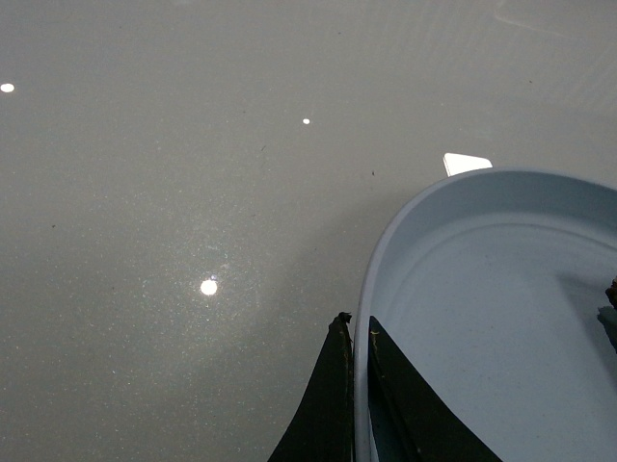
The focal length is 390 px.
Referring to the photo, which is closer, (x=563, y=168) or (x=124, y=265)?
(x=124, y=265)

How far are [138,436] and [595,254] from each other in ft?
0.587

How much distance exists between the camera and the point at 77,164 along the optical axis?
0.477 ft

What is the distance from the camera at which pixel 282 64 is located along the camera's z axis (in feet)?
0.703

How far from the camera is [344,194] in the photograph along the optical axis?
16.1 centimetres

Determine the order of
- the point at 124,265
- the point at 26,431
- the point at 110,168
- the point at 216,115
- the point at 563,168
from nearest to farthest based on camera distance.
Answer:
the point at 26,431 → the point at 124,265 → the point at 110,168 → the point at 216,115 → the point at 563,168

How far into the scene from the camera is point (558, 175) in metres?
0.146

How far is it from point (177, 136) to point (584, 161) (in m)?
0.221

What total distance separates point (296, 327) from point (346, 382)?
50 millimetres

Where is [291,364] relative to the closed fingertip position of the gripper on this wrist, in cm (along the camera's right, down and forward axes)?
(-1.4, 1.7, 1.4)

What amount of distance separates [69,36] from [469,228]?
211 millimetres

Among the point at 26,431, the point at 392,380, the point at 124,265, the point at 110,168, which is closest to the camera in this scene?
the point at 392,380

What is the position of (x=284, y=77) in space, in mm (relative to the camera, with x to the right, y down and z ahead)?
(-13, -86, 207)

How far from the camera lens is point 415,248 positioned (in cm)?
13.5

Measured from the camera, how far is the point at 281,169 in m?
0.163

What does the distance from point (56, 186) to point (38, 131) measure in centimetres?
3.1

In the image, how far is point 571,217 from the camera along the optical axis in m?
0.157

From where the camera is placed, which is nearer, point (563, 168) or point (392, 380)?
point (392, 380)

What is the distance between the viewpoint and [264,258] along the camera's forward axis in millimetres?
136

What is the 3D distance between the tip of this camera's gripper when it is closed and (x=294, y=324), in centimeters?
2.6

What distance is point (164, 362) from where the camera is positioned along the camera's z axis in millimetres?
110

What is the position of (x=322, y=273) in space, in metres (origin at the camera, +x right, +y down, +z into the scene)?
(0.005, 0.013, 0.135)

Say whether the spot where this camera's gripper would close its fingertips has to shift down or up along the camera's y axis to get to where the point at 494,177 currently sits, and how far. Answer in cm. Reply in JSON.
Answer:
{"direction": "up", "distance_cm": 4.3}

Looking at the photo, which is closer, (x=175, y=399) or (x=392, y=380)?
(x=392, y=380)

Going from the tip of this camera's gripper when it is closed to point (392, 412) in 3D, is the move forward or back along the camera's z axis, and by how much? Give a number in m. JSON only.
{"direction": "back", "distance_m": 0.032}

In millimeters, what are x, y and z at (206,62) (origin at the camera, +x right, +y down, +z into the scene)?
(-53, -92, 201)

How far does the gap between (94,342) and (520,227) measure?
0.159 metres
